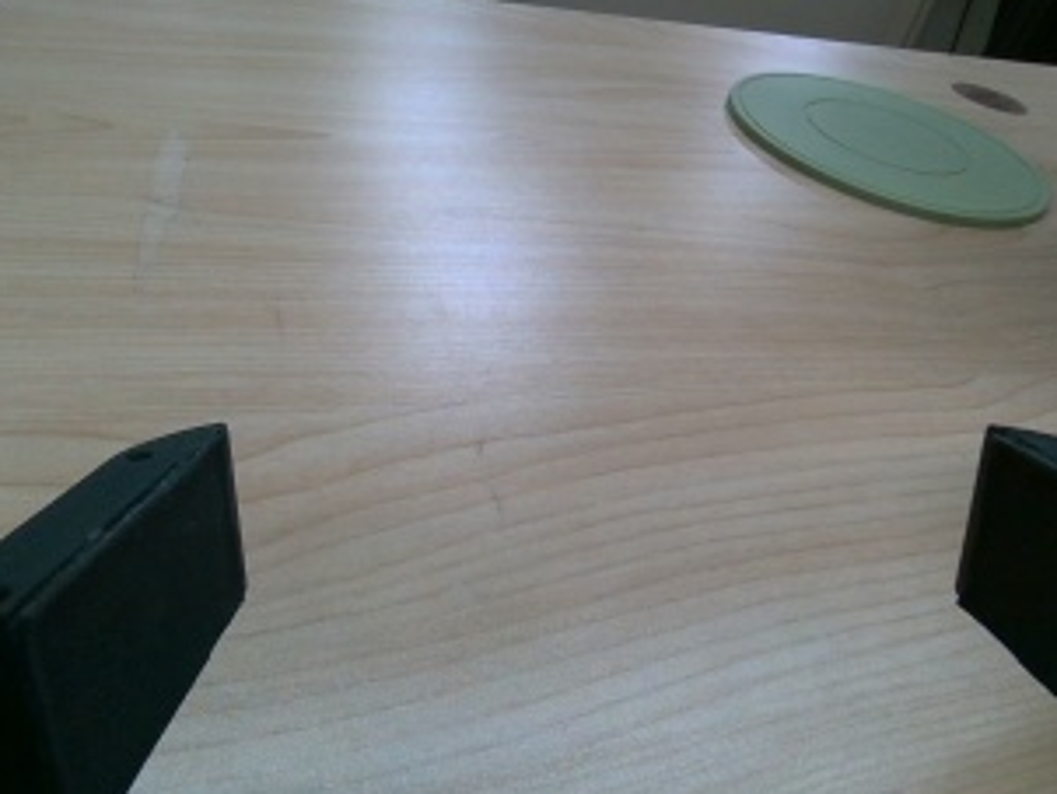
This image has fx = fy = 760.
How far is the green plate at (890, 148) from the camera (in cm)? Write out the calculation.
Real span ≈ 15.8 cm
Edges: (730, 96), (1049, 202)
Span in pixels = √((1049 − 730)² + (202 − 96)²) = 336 px
Depth = focal length × real span ÷ span in pixels = 760 × 15.8 ÷ 336 = 35.7 cm
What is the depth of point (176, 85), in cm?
28.8
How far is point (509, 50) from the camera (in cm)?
38.3
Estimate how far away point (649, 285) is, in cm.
24.4
